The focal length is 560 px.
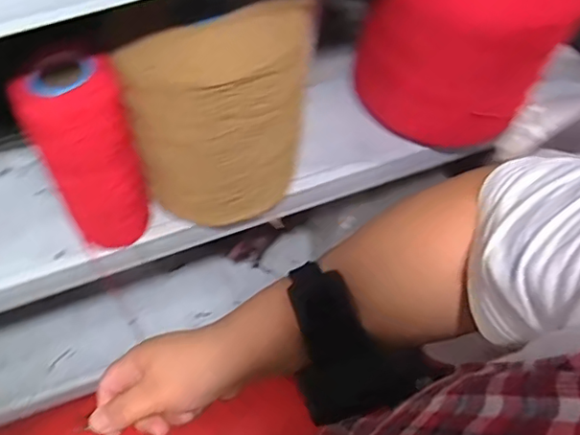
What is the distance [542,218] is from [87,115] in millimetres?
480

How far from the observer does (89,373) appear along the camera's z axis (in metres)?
1.135

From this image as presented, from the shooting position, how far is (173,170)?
71.3cm

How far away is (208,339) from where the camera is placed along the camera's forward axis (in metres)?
0.380

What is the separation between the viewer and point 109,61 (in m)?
0.601

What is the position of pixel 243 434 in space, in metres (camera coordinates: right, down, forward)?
(-0.108, 0.474, 1.253)

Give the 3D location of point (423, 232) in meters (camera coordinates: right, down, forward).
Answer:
(0.078, 0.008, 0.364)

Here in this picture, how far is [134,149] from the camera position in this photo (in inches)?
27.72

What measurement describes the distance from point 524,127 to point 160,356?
0.729 m

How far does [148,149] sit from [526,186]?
47.3 centimetres

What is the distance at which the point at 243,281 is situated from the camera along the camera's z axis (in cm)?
123.4

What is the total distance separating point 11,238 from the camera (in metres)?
0.799

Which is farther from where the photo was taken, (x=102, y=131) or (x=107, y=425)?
(x=102, y=131)

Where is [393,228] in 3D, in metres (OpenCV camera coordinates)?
(0.061, 0.006, 0.369)

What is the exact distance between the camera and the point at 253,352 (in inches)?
14.78

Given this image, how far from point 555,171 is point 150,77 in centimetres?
41.5

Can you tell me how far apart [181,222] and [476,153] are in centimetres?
48.7

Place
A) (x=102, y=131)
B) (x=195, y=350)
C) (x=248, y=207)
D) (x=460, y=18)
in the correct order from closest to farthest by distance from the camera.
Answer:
(x=195, y=350), (x=102, y=131), (x=460, y=18), (x=248, y=207)

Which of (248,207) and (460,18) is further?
(248,207)

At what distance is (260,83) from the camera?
615 millimetres

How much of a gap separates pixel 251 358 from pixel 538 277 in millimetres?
178

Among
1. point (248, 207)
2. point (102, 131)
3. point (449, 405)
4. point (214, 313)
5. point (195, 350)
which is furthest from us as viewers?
point (214, 313)

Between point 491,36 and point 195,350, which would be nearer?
point 195,350
